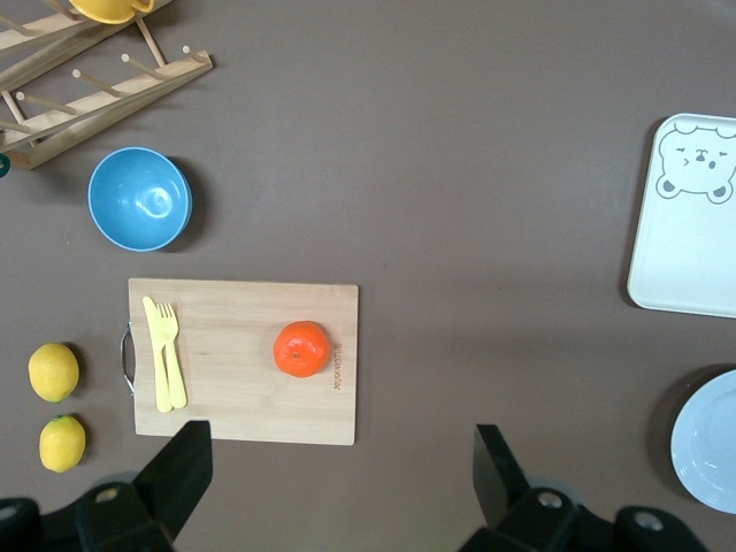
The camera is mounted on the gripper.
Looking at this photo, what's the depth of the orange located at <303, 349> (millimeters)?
Depth: 579 mm.
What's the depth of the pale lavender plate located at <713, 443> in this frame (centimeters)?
63.8 cm or so.
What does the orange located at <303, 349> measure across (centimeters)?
Somewhere near 7.7 cm.
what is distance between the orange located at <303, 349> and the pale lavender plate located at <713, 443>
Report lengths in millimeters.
Somewhere around 603 mm.
